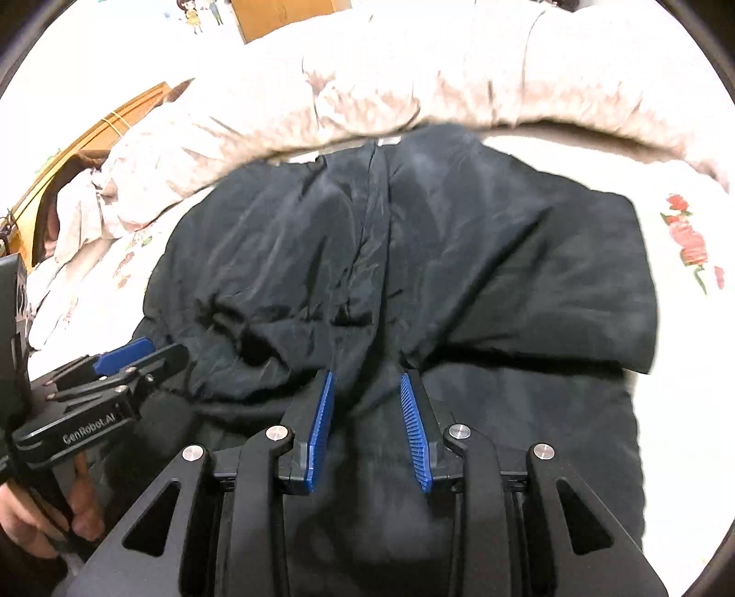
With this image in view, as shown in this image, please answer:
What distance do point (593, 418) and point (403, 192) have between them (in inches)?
7.12

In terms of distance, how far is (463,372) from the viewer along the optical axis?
146 mm

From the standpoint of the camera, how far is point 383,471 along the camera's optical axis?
0.416ft

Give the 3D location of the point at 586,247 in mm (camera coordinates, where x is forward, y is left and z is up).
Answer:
(135, -139, 38)

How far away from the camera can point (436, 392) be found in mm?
143

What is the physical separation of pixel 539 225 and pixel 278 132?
0.472m

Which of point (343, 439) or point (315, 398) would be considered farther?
point (343, 439)

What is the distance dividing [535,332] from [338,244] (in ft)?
0.407

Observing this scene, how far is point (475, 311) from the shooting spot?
143 millimetres

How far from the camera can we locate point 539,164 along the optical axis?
0.299 m

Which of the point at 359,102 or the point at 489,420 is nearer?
the point at 489,420

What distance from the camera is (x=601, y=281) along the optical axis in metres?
0.124

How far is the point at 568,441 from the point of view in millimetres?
107

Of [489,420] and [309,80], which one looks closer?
[489,420]

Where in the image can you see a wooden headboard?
(92,138)

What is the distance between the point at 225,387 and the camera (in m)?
0.152

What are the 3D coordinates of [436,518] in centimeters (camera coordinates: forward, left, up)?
(10.5, -3.4, -10.0)

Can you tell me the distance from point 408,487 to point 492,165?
0.202 metres
